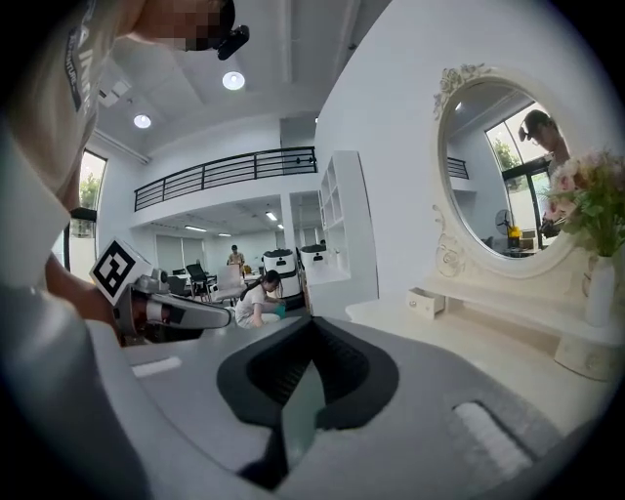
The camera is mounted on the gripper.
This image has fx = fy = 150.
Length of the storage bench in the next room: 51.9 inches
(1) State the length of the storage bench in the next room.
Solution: The storage bench in the next room is 51.9 inches long.
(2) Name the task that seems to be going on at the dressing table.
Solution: Using a hand-held gripper at the dressing table
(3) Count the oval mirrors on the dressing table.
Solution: There is one oval mirror.
(4) Estimate the camera's range to the small drawer seen at [427, 302]. Use meters. Roughly is fine. Leave out the unit.
Solution: 0.4
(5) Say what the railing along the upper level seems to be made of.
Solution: The railing seems to be made of dark-painted metal.
